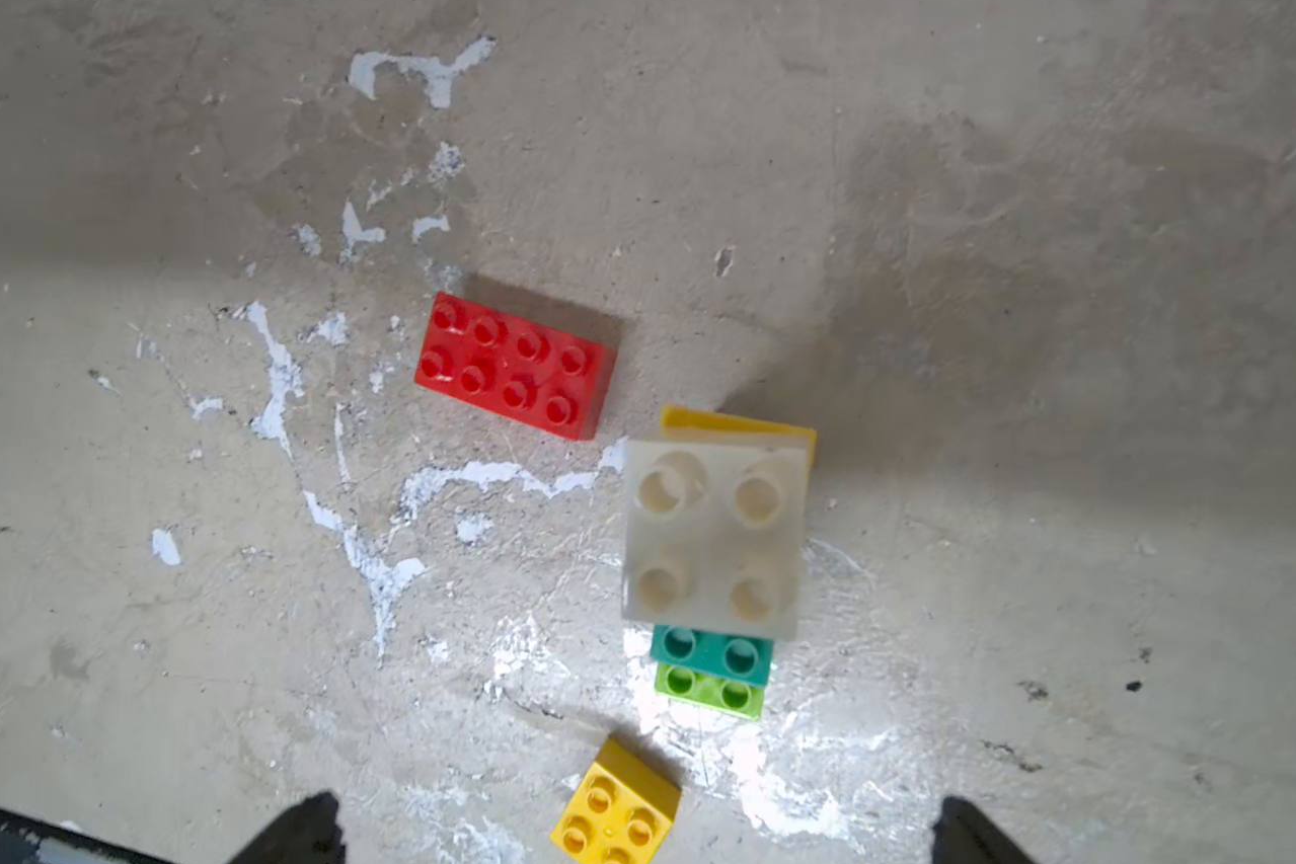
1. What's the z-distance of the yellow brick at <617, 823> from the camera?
About 0.227 m
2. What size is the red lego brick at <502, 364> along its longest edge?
About 0.067 m
